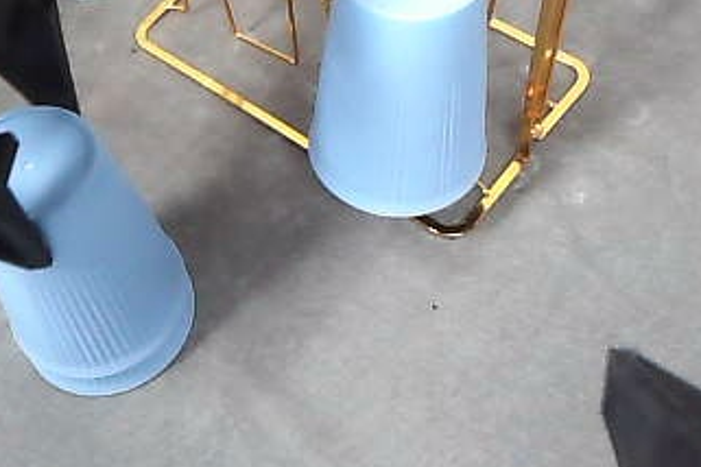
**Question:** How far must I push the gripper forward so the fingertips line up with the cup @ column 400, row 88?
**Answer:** 25.6 cm

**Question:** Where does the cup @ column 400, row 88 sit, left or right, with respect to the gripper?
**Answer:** Right

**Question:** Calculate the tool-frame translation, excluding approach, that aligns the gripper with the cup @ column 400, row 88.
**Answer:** 5.7 cm to the right, 4.2 cm down

